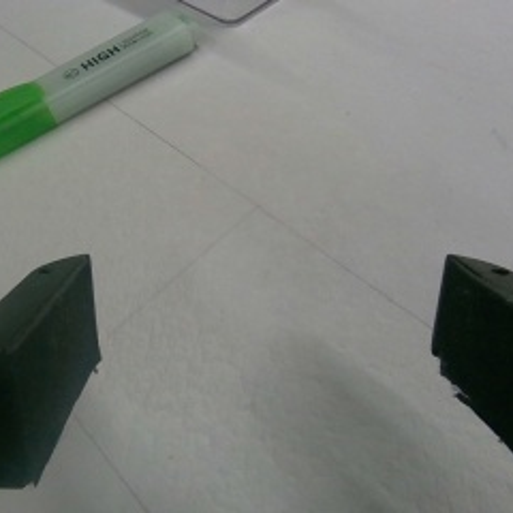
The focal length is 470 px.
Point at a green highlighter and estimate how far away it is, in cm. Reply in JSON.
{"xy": [26, 110], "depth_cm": 19.3}
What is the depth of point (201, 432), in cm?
13.0
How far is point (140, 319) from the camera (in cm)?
15.1
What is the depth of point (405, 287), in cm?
14.8
